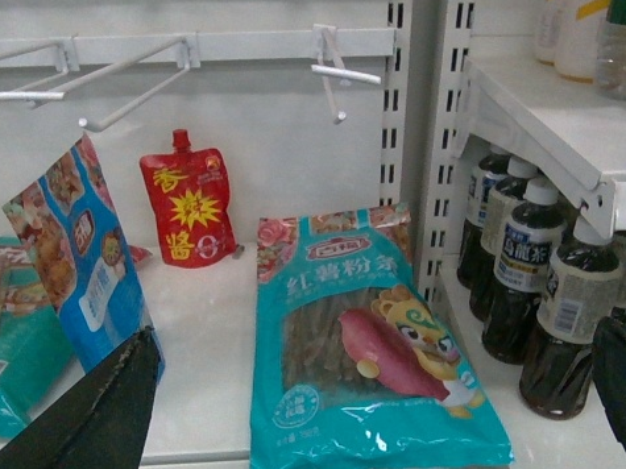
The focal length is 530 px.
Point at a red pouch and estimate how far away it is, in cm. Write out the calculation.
Position in the image: (187, 185)
Opposite edges: (174, 130), (206, 265)
Size in pixels = sqrt((206 - 174)^2 + (265 - 130)^2) = 139 px
Real size: about 17.6 cm
Depth = focal length * real size / size in pixels = 530 * 17.6 / 139 = 67.1 cm
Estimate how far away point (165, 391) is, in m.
0.494
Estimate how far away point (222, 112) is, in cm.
64.0
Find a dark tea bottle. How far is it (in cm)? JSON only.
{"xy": [585, 270], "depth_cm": 44.8}
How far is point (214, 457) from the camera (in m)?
0.435
